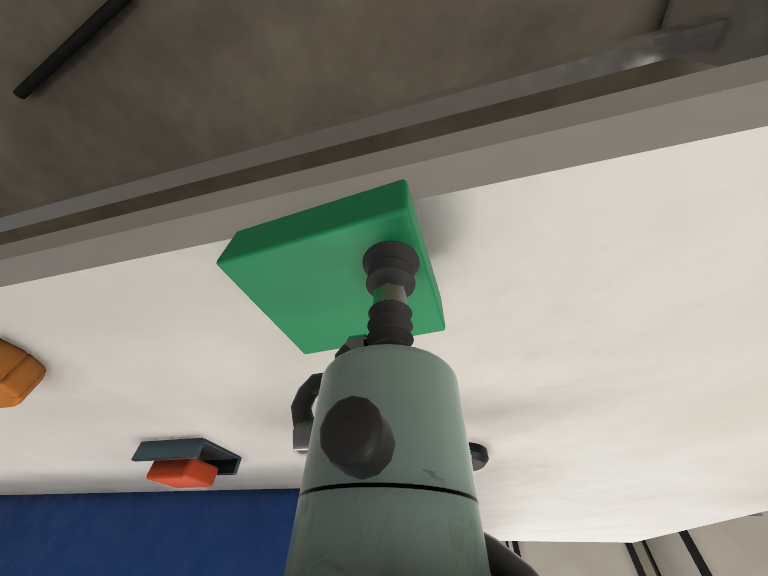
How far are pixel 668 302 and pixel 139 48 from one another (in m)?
1.155

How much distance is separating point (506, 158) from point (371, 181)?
0.083m

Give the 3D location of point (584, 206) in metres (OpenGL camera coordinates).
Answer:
(0.110, 0.045, -0.157)

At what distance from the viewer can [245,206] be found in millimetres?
211

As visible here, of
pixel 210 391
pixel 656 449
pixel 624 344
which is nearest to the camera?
pixel 624 344

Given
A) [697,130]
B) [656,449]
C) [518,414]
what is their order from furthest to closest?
[656,449] → [518,414] → [697,130]

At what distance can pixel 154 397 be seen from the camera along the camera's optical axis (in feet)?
1.146

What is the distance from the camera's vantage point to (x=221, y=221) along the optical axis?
202 mm

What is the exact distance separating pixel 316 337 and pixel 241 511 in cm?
81.3

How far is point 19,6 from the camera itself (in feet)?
2.214

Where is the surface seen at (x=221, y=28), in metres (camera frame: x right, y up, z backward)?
(-0.395, 0.631, -0.693)

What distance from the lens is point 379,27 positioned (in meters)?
0.685

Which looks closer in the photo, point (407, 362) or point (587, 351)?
point (407, 362)

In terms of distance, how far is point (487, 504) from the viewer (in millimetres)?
801

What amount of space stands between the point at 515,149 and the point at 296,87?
32.38 inches

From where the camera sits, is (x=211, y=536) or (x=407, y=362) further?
(x=211, y=536)

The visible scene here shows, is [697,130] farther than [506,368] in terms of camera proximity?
No

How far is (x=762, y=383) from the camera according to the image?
0.945 feet

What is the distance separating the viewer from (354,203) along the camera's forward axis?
122 mm

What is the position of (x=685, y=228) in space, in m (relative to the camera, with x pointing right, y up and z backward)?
(0.175, 0.034, -0.165)

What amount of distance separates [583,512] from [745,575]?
2950 mm

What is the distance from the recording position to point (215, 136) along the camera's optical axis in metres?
0.867

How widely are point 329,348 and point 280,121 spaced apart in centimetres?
88.4
